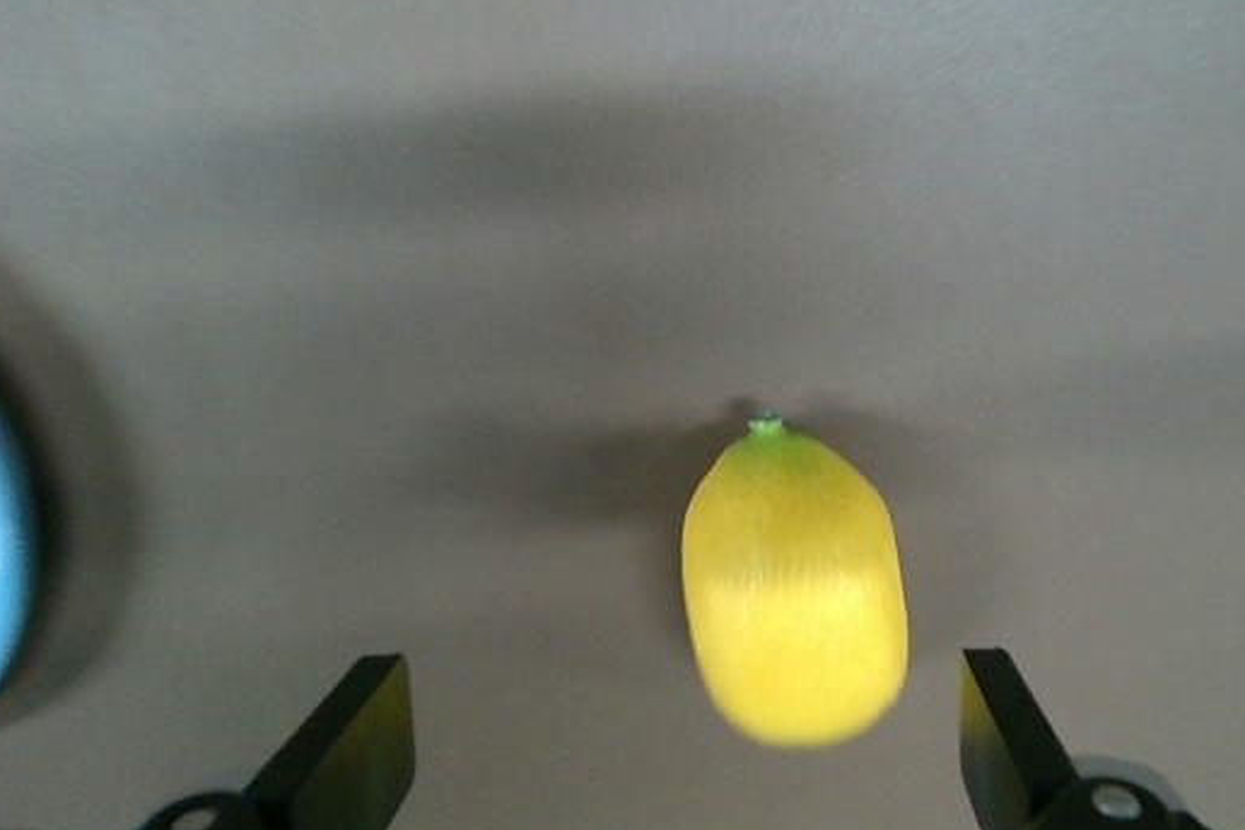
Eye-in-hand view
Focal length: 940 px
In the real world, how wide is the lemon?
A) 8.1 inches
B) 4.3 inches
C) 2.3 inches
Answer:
C)
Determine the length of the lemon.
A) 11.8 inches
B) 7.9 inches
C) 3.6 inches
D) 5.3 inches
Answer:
C)
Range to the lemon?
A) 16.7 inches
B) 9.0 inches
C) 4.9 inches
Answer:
B)
